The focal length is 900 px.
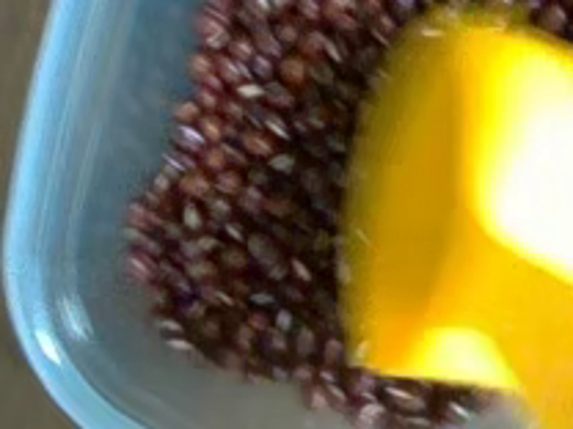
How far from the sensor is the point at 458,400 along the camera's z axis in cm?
18.6

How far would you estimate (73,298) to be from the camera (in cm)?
18.2

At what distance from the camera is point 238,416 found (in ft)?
0.613

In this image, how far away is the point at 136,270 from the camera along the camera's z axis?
19.7cm

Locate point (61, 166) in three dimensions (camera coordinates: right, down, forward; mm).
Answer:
(-42, -9, 172)

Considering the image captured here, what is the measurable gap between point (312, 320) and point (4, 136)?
115 mm

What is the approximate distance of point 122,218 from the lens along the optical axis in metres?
0.193

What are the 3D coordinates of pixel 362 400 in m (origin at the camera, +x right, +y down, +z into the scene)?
(0.016, 0.039, 0.191)

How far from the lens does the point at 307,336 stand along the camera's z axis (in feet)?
0.636

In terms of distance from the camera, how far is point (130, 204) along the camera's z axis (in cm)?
19.5

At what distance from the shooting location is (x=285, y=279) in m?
0.195

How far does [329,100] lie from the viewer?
0.187 metres

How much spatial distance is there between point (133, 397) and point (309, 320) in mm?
40

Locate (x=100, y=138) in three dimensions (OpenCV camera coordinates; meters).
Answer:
(-0.036, -0.015, 0.178)
